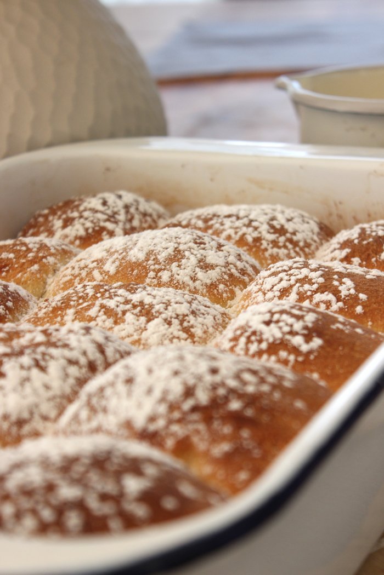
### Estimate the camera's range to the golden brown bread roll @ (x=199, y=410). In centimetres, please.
30.4 cm

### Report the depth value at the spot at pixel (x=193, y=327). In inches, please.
15.3 in

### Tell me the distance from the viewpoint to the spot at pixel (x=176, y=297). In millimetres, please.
403 mm

